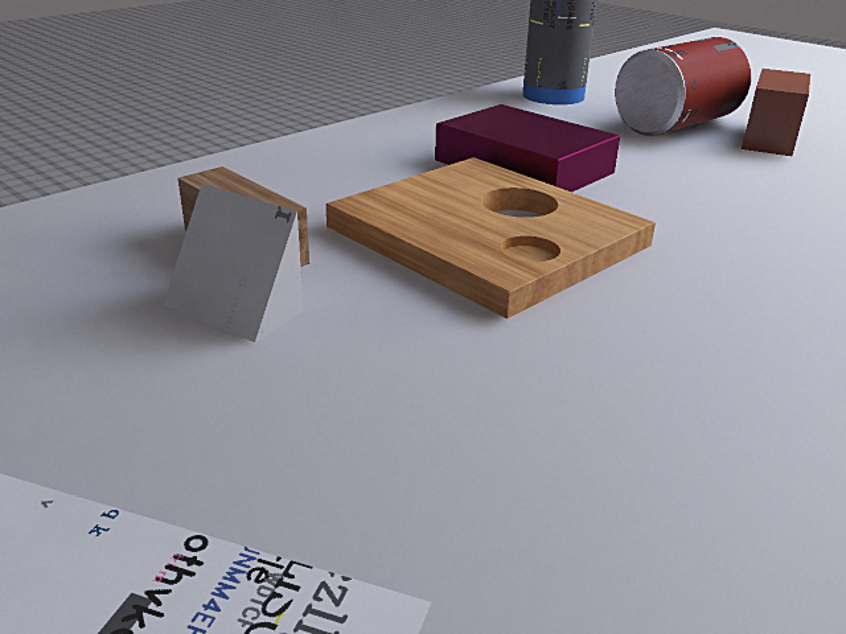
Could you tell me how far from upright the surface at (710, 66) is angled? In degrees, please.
39 degrees.

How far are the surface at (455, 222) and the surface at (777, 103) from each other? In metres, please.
0.340 m.

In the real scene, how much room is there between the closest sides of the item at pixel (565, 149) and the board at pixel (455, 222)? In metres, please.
0.007 m.

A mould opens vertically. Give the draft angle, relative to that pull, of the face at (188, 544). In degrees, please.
90 degrees.

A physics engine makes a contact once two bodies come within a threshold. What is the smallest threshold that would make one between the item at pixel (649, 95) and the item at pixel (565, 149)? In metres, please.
0.098 m.

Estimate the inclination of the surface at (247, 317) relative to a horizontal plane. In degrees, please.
57 degrees.

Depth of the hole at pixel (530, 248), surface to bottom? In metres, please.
0.007 m.

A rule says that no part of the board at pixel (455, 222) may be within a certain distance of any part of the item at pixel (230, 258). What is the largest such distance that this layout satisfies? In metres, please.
0.078 m.

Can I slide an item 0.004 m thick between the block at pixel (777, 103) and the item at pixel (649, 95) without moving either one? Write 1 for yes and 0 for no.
1

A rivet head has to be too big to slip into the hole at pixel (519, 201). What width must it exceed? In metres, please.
0.051 m.

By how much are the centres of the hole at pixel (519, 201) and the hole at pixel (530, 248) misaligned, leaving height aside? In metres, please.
0.071 m.

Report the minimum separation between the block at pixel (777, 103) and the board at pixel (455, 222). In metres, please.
0.231 m.

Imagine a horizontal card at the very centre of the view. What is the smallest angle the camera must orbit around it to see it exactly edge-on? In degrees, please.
31 degrees.

